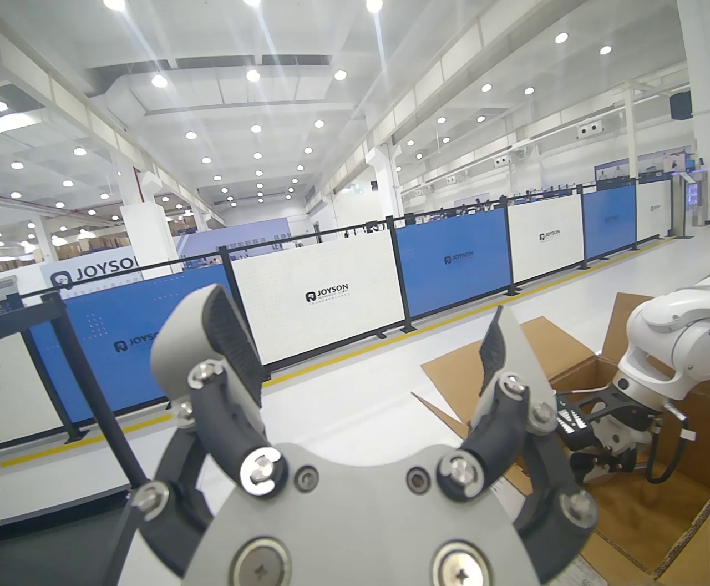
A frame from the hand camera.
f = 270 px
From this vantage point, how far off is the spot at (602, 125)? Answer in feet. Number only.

24.4

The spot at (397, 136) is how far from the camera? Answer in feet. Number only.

35.5

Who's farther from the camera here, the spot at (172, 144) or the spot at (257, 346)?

spot at (172, 144)

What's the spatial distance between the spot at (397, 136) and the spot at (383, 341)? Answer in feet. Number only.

35.6

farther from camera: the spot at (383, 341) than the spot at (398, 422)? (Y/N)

Y

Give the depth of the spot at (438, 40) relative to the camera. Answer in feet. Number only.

23.9

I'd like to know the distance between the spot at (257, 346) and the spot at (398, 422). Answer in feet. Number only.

4.7

